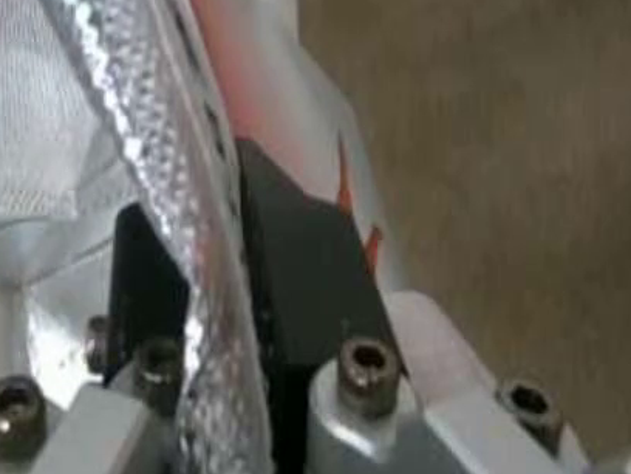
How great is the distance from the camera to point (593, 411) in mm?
868

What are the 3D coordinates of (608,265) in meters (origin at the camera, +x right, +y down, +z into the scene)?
(0.326, 0.022, 0.947)

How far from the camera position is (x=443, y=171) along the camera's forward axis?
1.028 m

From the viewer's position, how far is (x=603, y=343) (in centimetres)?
90.4

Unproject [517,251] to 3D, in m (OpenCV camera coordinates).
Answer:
(0.232, 0.011, 0.966)

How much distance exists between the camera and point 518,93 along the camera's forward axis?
107.5 centimetres

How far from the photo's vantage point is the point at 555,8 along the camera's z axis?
113.6 centimetres

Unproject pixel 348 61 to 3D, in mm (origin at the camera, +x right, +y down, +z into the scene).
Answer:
(45, -195, 1133)

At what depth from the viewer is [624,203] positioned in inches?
38.71

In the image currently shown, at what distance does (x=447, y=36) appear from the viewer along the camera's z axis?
44.65 inches

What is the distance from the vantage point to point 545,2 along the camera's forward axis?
3.753ft

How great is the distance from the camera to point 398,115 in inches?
42.46
